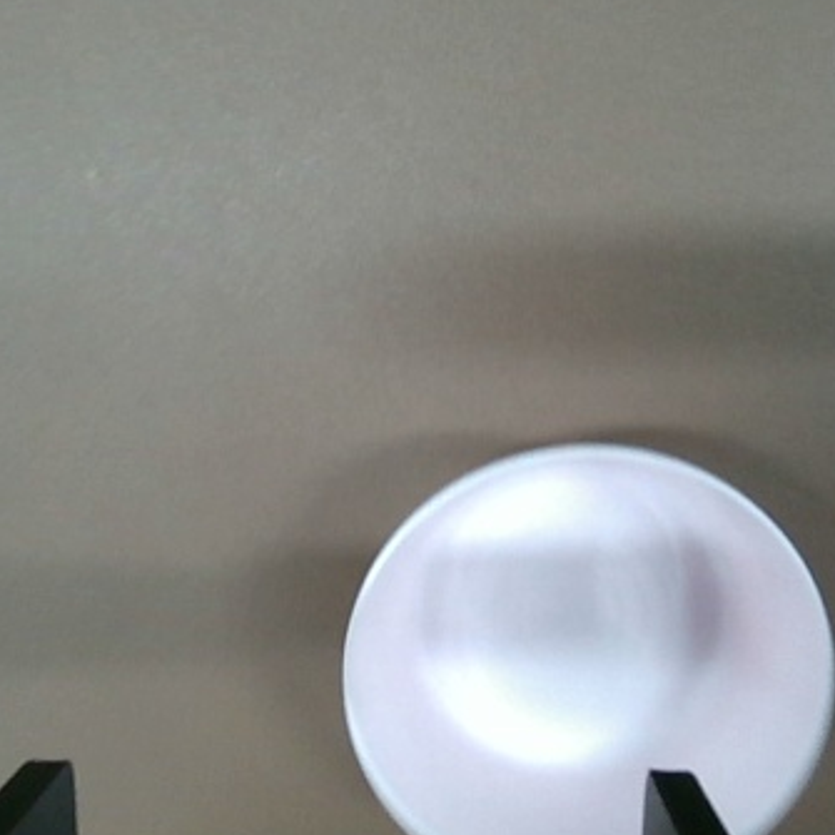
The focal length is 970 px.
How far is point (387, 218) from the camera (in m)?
0.26
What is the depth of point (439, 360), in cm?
26.4
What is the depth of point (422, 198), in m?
0.26
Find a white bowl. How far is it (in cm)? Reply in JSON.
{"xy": [589, 616], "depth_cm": 27.4}
